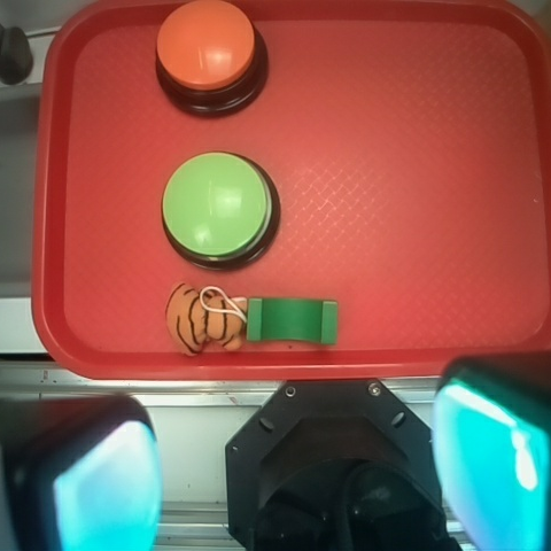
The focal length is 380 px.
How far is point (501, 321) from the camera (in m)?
0.288
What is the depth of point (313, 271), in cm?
28.6
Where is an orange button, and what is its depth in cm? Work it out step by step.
Position in the image: (206, 45)
Edges: (157, 45), (254, 45)
Size in the image = 254 - 157 = 97 px
Actual size ~ 7.0 cm
Depth = focal length * actual size / size in the image = 380 * 7.0 / 97 = 27.4 cm
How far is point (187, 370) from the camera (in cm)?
26.9
